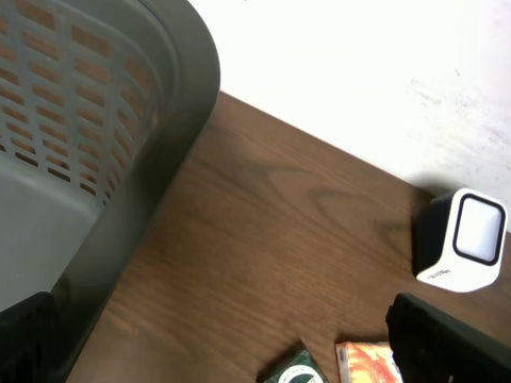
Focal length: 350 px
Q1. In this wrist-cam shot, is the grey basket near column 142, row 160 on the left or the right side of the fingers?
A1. Left

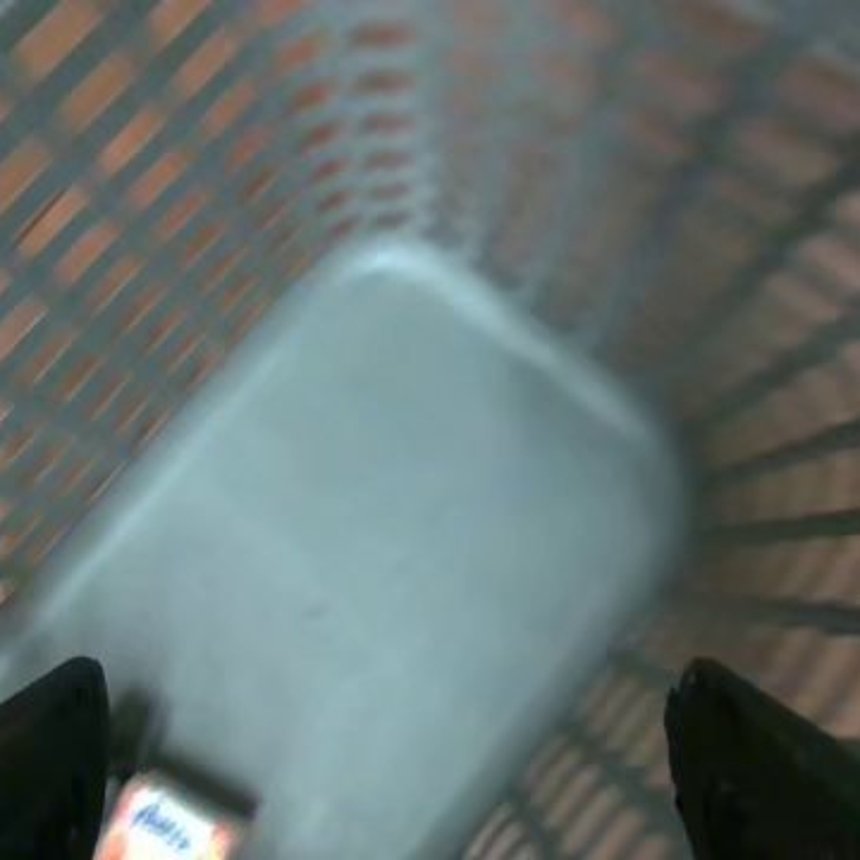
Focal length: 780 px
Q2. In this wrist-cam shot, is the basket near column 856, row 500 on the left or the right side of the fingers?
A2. Right

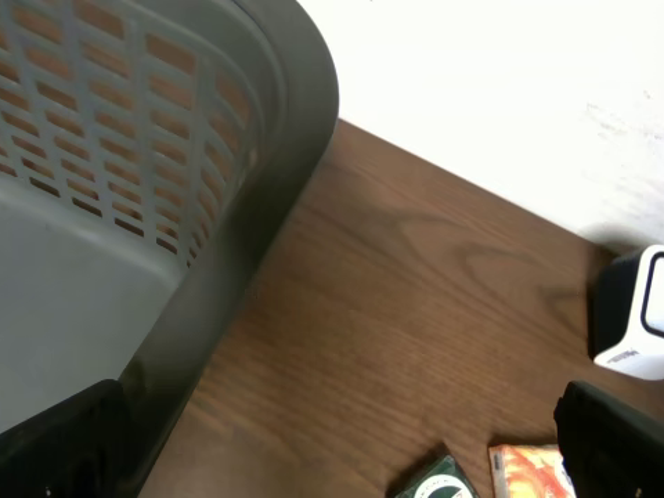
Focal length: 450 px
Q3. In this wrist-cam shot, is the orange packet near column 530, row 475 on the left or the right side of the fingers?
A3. Right

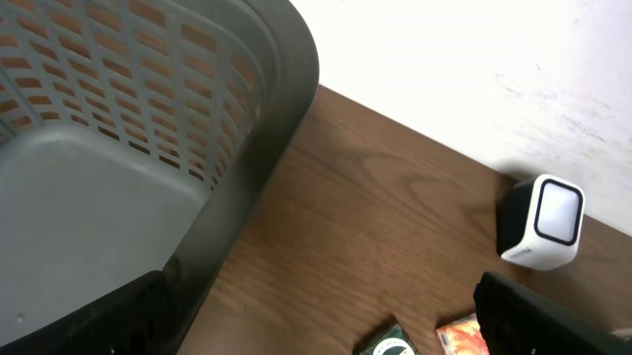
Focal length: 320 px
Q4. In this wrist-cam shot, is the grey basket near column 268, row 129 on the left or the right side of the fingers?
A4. Left

